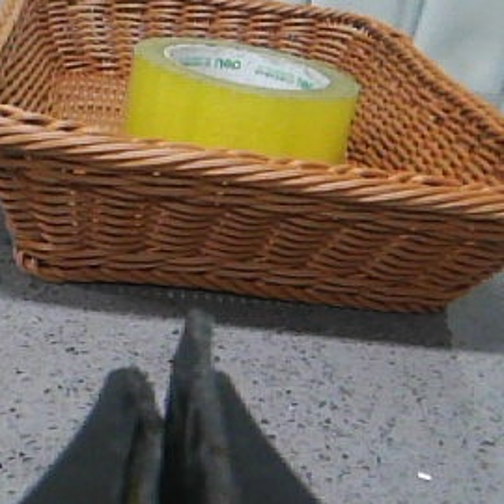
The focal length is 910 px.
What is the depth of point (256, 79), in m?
0.480
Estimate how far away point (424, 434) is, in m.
0.288
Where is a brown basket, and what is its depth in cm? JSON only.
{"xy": [443, 193], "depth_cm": 30.4}
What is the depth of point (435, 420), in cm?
29.6
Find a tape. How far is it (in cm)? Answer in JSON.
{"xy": [210, 92], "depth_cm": 39.5}
